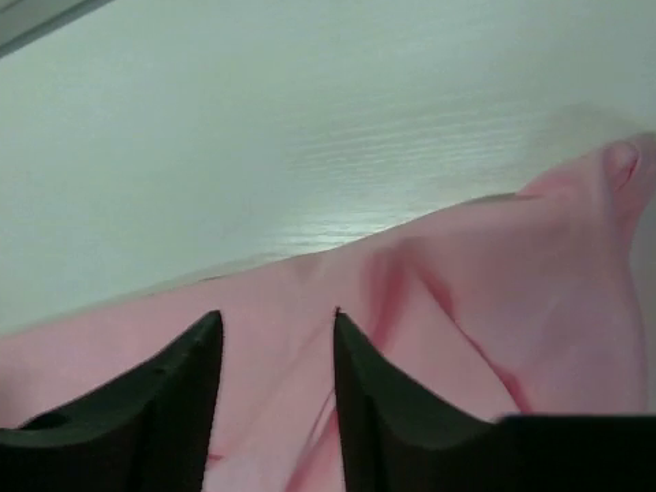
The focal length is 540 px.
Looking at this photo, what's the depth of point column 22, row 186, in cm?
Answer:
about 37.1 centimetres
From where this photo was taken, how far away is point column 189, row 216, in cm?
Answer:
about 28.6 centimetres
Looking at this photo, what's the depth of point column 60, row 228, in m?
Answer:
about 0.352 metres
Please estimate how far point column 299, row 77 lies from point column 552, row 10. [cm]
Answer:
about 10.4 centimetres
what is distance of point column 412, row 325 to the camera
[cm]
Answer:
about 22.6 centimetres
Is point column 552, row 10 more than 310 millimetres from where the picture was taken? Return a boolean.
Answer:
false
